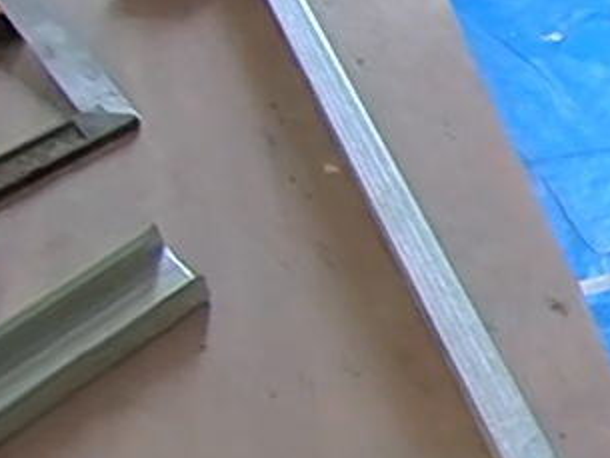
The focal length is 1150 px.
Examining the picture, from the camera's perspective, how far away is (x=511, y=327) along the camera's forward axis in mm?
546

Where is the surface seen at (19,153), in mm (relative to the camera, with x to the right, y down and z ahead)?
(-167, -45, 701)

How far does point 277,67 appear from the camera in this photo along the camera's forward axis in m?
0.71

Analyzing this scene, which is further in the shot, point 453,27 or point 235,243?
point 453,27

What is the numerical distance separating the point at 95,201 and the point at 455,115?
0.21m

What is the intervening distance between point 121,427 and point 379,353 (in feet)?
0.41

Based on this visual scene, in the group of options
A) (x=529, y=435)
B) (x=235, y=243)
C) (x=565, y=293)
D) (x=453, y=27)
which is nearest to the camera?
(x=529, y=435)

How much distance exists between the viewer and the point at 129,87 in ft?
2.41

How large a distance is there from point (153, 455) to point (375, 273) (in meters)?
0.14

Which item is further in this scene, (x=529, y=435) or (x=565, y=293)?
(x=565, y=293)

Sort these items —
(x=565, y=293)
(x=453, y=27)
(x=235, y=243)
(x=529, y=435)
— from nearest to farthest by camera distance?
(x=529, y=435), (x=565, y=293), (x=235, y=243), (x=453, y=27)

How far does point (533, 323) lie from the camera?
0.55 meters

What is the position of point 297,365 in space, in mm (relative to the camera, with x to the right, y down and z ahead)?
(-3, 66, 562)

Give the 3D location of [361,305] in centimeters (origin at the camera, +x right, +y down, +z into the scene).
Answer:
(2.8, 3.8, 58.2)

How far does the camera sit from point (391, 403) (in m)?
0.54

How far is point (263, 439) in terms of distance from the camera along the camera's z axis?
53.8cm

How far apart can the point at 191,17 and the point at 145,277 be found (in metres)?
0.24

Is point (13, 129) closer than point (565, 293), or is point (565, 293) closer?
point (565, 293)

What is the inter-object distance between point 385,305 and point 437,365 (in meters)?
0.05

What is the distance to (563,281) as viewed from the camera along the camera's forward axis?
1.856ft

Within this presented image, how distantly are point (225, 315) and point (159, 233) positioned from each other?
2.54 inches

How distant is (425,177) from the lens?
63.1cm

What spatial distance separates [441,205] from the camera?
0.61 meters
